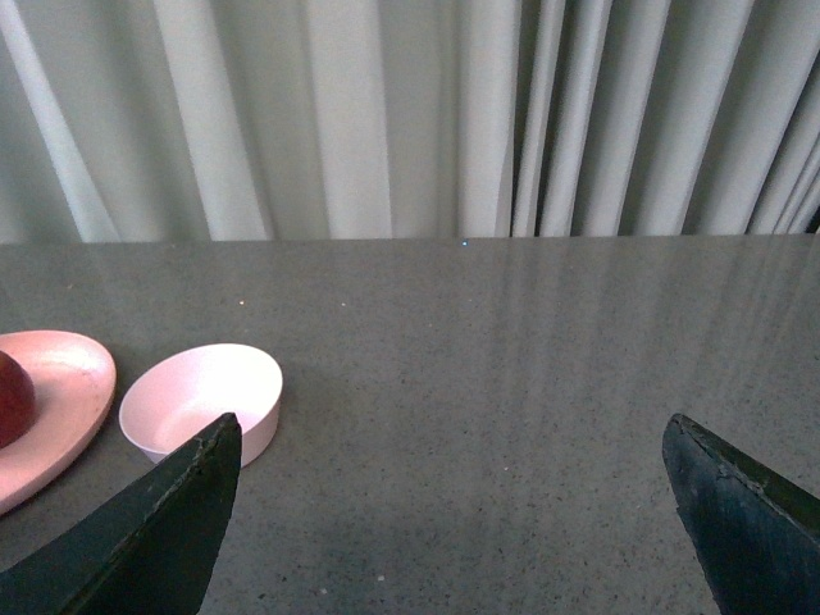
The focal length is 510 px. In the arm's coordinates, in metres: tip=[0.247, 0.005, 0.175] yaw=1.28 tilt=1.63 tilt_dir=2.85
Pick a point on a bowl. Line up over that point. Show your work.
Bowl: at (203, 383)
Spot straight below the gripper: below the image
Offset right in the image ≈ -0.193 m
Offset up in the image ≈ 0.287 m
Image right, in the arm's axes = (cos(yaw), sin(yaw)) = (cos(1.28), sin(1.28)) = (0.287, 0.958)
Image up, in the arm's axes = (-sin(yaw), cos(yaw)) = (-0.958, 0.287)
Move = offset right * image right + offset up * image up = -0.193 * (0.287, 0.958) + 0.287 * (-0.958, 0.287) = (-0.330, -0.103) m
Goal = tip + move = (0.247, 0.005) + (-0.330, -0.103) = (-0.083, -0.098) m
Length of the move = sqrt((-0.330)^2 + (-0.103)^2) = 0.346 m
Lined up before moving (within 0.02 m)? 0.346 >= 0.02, so no
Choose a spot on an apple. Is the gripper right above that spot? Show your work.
Apple: at (18, 415)
Spot straight below the gripper: below the image
Offset right in the image ≈ -0.322 m
Offset up in the image ≈ 0.240 m
Image right, in the arm's axes = (cos(yaw), sin(yaw)) = (cos(1.28), sin(1.28)) = (0.287, 0.958)
Image up, in the arm's axes = (-sin(yaw), cos(yaw)) = (-0.958, 0.287)
Move = offset right * image right + offset up * image up = -0.322 * (0.287, 0.958) + 0.240 * (-0.958, 0.287) = (-0.322, -0.240) m
Goal = tip + move = (0.247, 0.005) + (-0.322, -0.240) = (-0.075, -0.235) m
Length of the move = sqrt((-0.322)^2 + (-0.240)^2) = 0.402 m
Lined up (within 0.02 m)? 0.402 >= 0.02, so no
